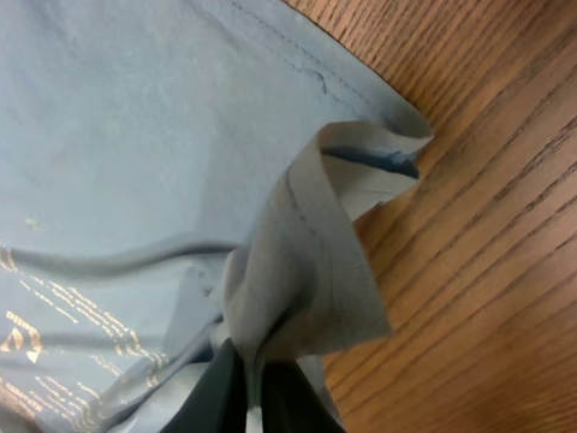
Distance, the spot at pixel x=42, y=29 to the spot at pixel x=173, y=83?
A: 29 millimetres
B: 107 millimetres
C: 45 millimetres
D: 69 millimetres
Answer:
D
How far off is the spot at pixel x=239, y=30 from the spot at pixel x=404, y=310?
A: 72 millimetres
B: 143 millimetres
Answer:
B
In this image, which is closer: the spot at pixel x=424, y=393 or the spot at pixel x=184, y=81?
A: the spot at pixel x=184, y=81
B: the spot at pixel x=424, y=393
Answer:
A
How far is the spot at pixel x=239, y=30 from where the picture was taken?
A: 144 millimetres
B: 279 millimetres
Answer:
A
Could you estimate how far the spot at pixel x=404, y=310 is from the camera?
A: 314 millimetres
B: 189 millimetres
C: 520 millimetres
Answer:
B
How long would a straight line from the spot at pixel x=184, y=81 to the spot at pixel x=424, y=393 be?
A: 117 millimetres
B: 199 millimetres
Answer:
B
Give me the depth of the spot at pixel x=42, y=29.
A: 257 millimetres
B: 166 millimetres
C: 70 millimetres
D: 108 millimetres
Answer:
B
